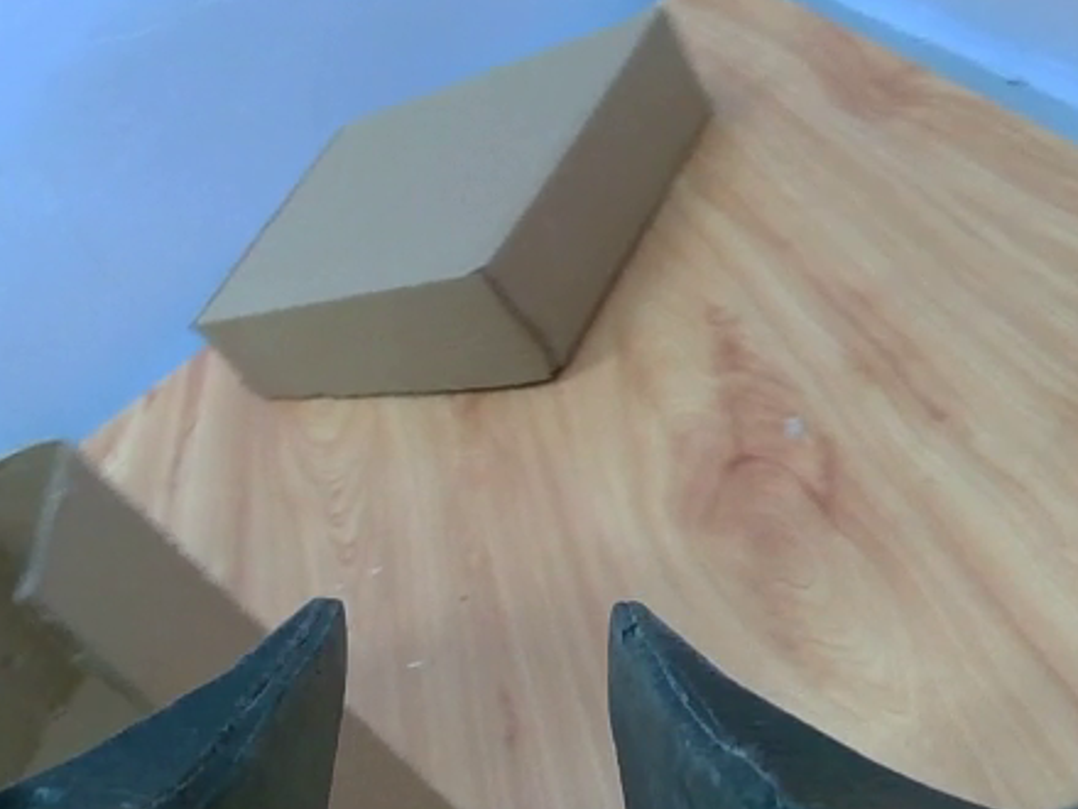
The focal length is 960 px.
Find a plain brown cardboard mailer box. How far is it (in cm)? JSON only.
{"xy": [454, 239], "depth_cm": 42.3}
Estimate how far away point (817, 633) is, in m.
0.269
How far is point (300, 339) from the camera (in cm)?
51.1
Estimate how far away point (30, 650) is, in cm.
23.1
